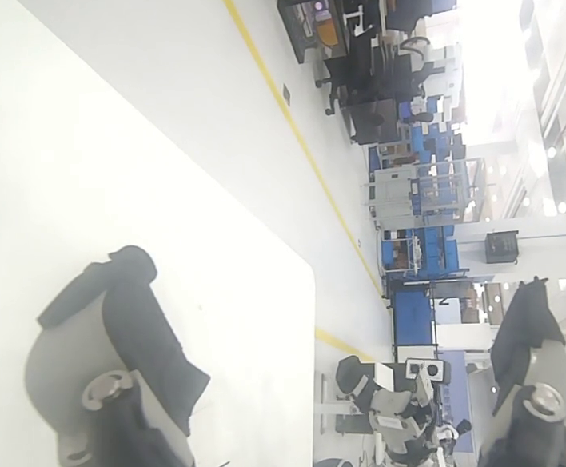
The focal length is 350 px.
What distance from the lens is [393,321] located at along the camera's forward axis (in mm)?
5966

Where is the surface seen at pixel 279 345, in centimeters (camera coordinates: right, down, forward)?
(0.0, 21.7, 66.7)

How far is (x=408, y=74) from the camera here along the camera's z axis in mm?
4054

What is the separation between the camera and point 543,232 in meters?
4.61

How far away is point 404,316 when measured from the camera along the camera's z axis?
585.3 cm

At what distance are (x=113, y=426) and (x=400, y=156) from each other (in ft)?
19.43

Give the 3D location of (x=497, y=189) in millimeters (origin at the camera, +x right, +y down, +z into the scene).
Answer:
(3769, -744, 5761)

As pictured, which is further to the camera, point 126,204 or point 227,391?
point 227,391

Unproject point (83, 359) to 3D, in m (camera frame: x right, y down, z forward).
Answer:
(-0.045, 0.030, 0.090)

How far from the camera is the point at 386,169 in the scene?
18.020 feet

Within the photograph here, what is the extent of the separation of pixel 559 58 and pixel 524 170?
1643mm

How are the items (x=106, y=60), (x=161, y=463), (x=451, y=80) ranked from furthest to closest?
1. (x=451, y=80)
2. (x=106, y=60)
3. (x=161, y=463)

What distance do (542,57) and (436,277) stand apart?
12.540 ft

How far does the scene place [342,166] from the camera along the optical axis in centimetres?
415.4

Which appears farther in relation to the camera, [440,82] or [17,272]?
[440,82]

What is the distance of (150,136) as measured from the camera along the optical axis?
0.43 metres

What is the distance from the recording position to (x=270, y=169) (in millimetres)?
2397

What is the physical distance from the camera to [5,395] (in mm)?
270

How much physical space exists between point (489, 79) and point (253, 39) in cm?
468.9

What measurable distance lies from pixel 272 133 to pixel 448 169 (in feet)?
12.39

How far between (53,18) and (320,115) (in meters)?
2.63

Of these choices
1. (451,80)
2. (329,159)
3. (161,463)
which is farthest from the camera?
(451,80)

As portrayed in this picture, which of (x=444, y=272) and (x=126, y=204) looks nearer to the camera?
(x=126, y=204)
